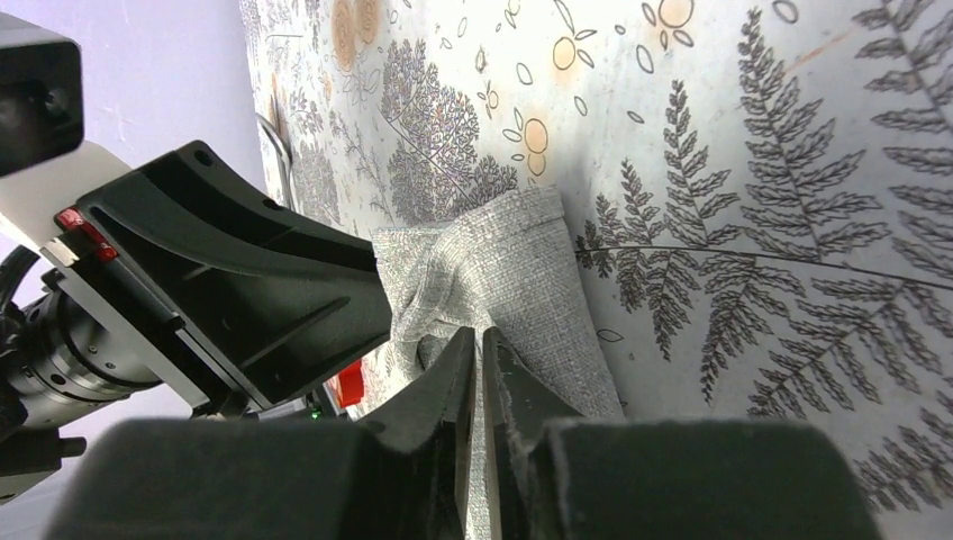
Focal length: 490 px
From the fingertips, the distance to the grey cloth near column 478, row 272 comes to 0.9 in.
